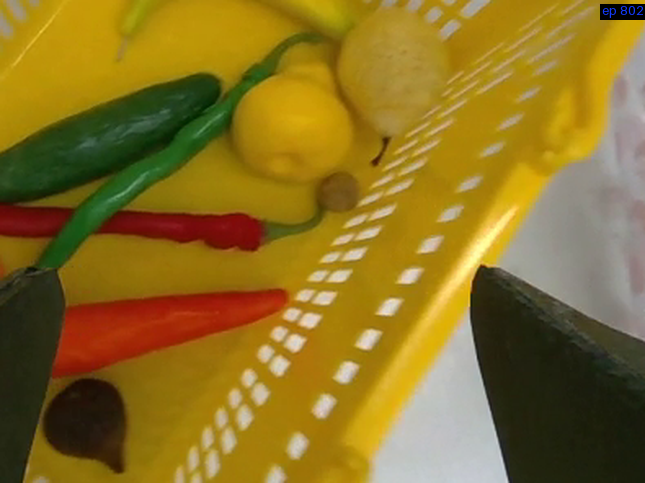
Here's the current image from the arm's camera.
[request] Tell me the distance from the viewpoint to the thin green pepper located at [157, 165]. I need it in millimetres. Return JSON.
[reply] {"estimate_mm": 434}
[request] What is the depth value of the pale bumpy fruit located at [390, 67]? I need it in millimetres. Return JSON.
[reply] {"estimate_mm": 439}
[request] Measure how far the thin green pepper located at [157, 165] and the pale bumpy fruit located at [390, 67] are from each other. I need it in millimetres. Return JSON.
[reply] {"estimate_mm": 159}
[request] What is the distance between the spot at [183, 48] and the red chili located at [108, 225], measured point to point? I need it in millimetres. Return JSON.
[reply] {"estimate_mm": 137}
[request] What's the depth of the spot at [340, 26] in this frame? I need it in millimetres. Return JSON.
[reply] {"estimate_mm": 481}
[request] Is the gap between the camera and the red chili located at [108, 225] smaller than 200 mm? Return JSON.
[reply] {"estimate": false}
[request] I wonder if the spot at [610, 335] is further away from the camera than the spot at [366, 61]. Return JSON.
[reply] {"estimate": false}
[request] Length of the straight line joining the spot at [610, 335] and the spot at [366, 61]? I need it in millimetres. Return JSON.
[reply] {"estimate_mm": 358}
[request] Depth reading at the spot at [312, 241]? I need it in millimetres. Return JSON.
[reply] {"estimate_mm": 480}
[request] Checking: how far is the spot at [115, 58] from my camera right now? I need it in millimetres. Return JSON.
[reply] {"estimate_mm": 470}
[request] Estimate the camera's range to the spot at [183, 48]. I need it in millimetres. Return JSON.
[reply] {"estimate_mm": 481}
